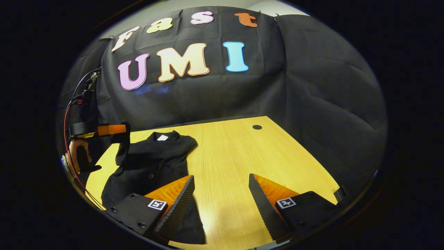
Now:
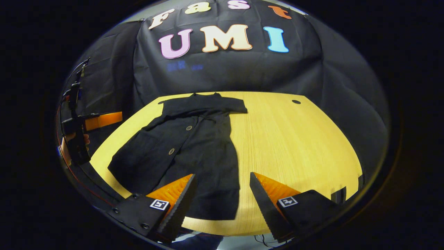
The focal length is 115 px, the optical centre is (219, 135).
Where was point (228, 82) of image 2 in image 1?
[188, 113]
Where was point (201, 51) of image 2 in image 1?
[157, 81]
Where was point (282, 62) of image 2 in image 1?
[241, 83]
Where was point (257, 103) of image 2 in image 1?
[215, 139]
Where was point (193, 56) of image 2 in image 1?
[150, 87]
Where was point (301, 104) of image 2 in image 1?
[262, 129]
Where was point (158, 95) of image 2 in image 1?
hidden
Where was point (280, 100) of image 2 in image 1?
[240, 128]
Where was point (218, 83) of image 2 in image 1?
[177, 115]
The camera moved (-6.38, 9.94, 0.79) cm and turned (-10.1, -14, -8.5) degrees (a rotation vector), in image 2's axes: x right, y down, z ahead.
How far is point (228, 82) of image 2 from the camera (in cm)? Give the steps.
Same point in image 1: (188, 113)
Lens distortion: too large to triangulate
Estimated depth ≈ 74.7 cm
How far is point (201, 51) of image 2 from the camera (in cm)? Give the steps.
Same point in image 1: (157, 81)
Lens distortion: too large to triangulate
Estimated depth ≈ 59.3 cm
